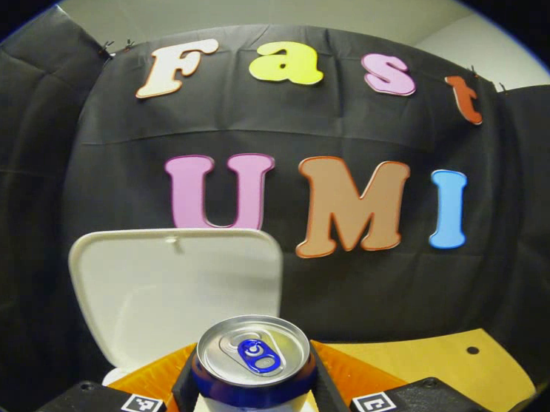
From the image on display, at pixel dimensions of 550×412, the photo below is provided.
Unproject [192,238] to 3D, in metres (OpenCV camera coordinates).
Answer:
(-0.063, 0.028, 0.170)

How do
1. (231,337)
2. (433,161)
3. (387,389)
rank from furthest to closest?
(433,161) → (231,337) → (387,389)

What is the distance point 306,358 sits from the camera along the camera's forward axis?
91 millimetres

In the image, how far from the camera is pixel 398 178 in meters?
0.588

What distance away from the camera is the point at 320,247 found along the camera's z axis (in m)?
0.605

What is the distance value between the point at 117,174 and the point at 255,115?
453mm

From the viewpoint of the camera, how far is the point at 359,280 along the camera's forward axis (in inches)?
24.06

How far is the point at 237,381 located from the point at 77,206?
2.643 ft

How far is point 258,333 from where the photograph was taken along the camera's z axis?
10.7cm

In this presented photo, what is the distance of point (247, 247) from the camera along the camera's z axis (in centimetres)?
18.4

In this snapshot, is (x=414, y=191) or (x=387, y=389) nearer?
(x=387, y=389)

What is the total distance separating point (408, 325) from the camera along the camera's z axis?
60.7 cm

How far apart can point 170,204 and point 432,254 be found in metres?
0.787

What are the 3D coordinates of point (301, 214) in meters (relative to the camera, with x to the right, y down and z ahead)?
(0.069, 0.023, 0.600)

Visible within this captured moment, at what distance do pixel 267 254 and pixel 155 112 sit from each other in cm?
67.2

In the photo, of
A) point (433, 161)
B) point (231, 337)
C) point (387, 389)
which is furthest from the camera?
point (433, 161)

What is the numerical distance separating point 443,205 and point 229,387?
2.409ft

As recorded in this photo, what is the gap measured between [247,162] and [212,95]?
0.278m

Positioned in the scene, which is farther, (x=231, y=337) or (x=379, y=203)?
(x=379, y=203)

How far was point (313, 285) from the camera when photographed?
617mm

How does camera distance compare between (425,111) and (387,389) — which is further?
(425,111)

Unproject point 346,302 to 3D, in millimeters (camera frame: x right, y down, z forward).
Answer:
(220, 317, 618)

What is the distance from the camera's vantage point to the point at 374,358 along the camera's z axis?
18.94 inches
